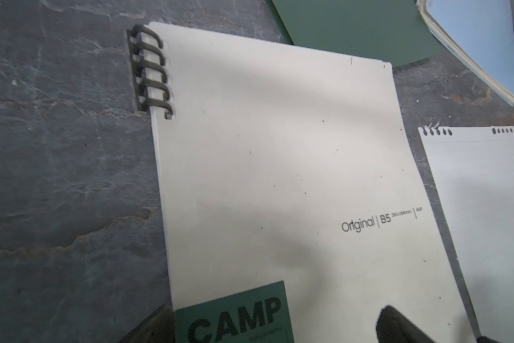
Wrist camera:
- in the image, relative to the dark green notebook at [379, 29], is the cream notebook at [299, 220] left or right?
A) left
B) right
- A)
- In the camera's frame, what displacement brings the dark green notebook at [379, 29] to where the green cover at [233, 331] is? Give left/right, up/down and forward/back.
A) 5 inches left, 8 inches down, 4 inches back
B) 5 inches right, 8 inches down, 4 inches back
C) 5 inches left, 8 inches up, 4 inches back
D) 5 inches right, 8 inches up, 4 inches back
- A)
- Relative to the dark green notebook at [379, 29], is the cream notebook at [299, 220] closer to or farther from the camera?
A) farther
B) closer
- B)
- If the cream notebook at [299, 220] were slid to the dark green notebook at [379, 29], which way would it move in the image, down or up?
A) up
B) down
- A)
